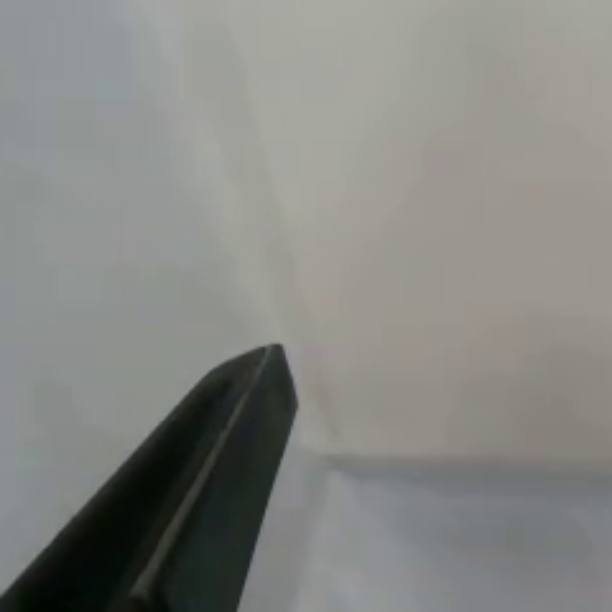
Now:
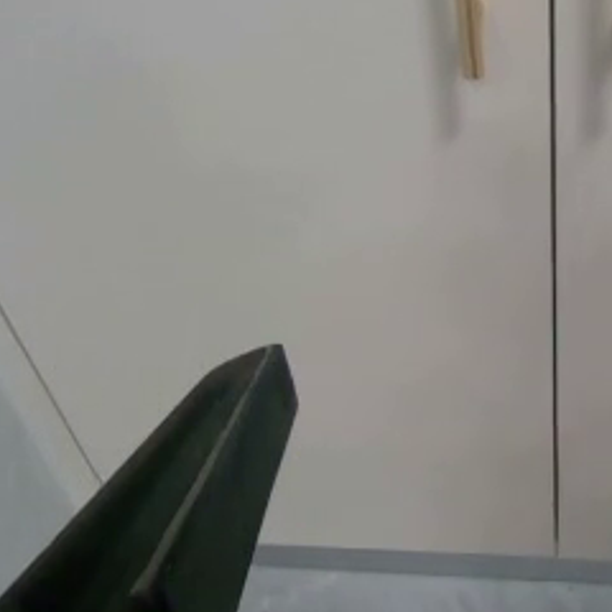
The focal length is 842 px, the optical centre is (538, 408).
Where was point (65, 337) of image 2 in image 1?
[351, 292]
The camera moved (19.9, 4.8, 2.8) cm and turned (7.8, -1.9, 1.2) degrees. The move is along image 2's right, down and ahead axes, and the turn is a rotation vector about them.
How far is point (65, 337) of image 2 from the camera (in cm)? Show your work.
In image 1: (351, 292)
Lens distortion: small
Without the rotation = (351, 292) rotated by (-7.8, 1.9, -1.2) degrees = (381, 411)
Parallax in x = 381 − 65 = 316 px
Pixels from centre = 381 − 538 = -157 px
Depth = (focal length × move right − pixels from centre × move ahead) / parallax = (842 × 19.9 − (-157) × 2.8) / 316 = (16755.8 − (-439.6)) / 316 = 17195.4 / 316 = 54.4 cm
